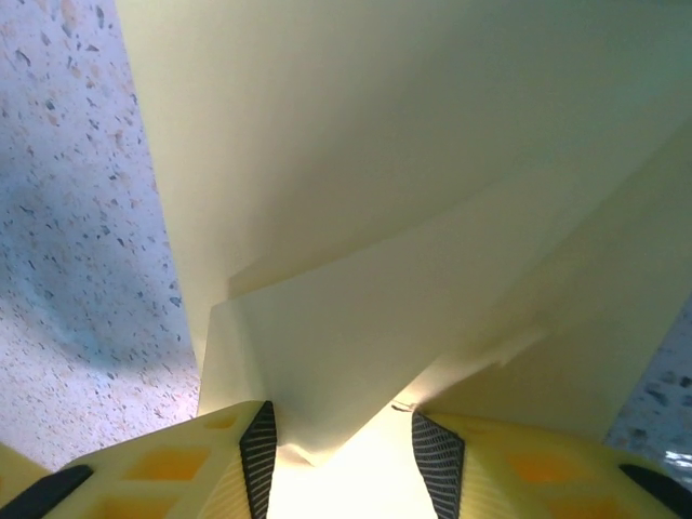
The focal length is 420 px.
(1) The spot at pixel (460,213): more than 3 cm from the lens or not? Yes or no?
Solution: Yes
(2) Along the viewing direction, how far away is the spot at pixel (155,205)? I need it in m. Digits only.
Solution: 0.098
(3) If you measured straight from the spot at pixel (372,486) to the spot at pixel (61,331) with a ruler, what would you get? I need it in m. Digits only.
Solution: 0.131
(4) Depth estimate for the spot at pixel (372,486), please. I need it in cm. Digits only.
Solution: 10.9
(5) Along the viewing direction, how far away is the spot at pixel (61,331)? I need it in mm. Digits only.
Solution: 160
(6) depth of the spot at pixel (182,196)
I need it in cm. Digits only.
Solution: 9.1
